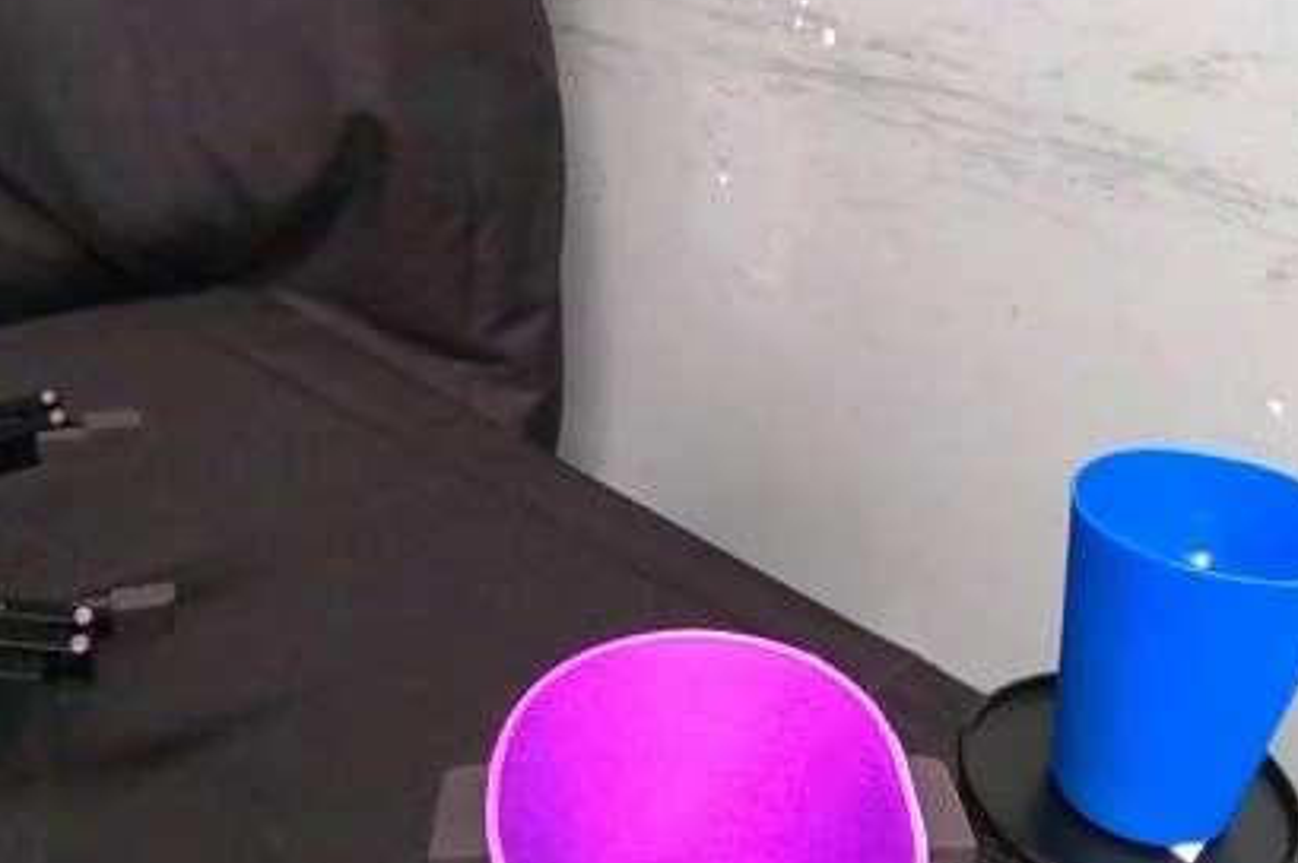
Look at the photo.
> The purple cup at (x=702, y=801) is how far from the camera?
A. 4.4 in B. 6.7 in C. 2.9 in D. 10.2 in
B
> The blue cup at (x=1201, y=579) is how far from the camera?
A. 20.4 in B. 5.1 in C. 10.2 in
C
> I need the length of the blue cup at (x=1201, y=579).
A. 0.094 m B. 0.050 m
A
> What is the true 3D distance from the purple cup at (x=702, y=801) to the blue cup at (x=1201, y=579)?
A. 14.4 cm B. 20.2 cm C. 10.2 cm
A
